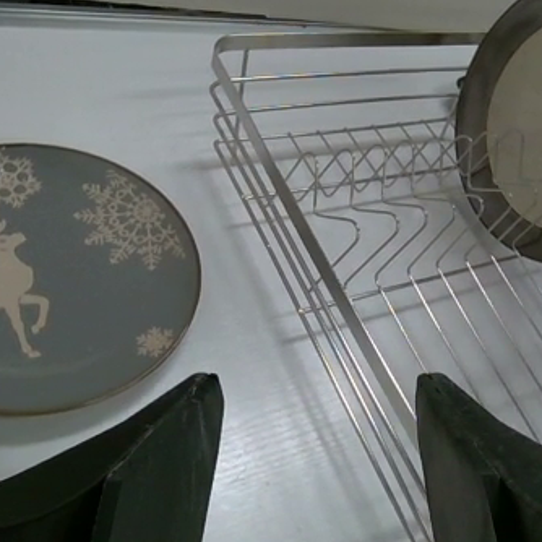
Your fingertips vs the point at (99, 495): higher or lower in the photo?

higher

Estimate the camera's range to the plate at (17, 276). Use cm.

41.2 centimeters

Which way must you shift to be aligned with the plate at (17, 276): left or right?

left

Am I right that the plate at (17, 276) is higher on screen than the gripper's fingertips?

yes

